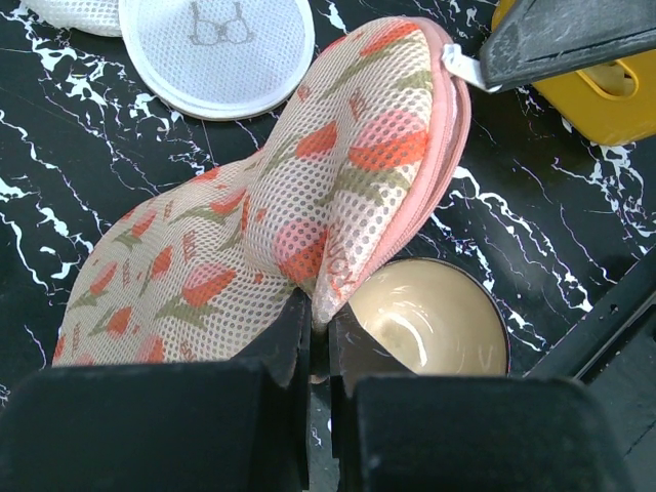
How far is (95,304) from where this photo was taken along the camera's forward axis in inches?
9.38

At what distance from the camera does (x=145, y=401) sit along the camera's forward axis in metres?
0.04

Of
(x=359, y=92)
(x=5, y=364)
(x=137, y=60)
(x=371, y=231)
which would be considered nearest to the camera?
(x=371, y=231)

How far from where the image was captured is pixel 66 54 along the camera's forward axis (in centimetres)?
33.3

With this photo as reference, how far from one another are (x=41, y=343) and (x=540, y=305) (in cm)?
40.7

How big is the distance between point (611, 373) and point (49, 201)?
0.49 meters

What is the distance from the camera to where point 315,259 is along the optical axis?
12.9 centimetres

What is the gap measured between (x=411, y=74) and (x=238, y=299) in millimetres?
98

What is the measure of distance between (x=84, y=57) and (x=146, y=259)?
0.23 m

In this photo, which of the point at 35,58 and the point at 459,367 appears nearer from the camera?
the point at 459,367

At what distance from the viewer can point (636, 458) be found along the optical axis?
13.28 inches

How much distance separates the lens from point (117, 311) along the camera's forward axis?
21.3cm

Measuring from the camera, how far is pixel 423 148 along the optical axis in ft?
0.39

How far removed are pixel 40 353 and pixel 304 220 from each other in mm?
275

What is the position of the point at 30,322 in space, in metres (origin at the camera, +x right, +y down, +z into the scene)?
(-0.225, 0.055, 0.297)

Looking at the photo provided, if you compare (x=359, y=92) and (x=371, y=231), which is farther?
(x=359, y=92)

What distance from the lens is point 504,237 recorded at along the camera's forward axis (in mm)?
358

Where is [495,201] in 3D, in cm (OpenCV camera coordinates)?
(15.1, -4.4, 36.2)

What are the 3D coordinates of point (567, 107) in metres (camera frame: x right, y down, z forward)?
(0.218, -0.131, 0.363)

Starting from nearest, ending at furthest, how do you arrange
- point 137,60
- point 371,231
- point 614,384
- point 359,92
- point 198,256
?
point 371,231
point 359,92
point 198,256
point 137,60
point 614,384

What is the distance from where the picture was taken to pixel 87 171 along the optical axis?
0.32 meters
